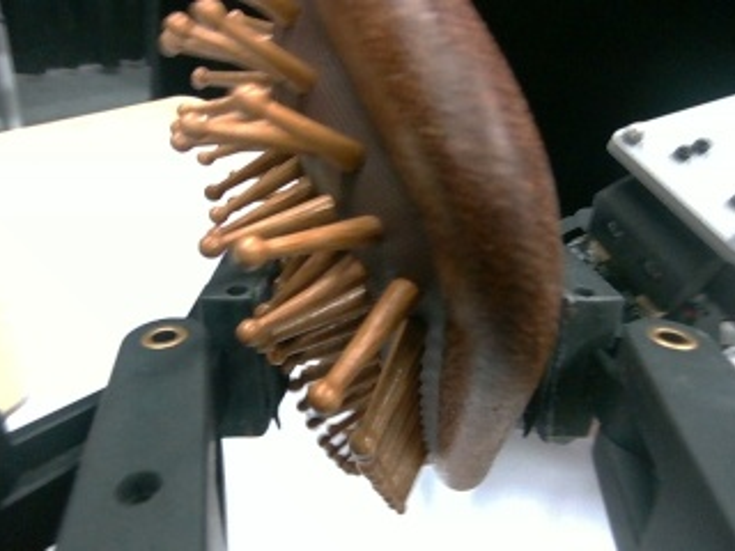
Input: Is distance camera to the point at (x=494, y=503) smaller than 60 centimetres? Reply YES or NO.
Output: YES
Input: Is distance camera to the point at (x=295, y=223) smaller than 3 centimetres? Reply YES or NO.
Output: NO
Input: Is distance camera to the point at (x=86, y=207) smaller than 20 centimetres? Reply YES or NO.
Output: NO
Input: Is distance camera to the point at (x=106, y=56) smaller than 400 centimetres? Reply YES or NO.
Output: YES
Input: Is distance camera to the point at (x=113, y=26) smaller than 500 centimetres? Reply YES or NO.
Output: YES
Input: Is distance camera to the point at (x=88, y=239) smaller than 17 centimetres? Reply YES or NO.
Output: NO
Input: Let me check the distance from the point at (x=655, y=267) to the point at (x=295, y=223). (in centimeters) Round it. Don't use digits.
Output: fourteen centimetres
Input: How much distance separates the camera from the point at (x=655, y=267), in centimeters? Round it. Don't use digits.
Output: seventeen centimetres
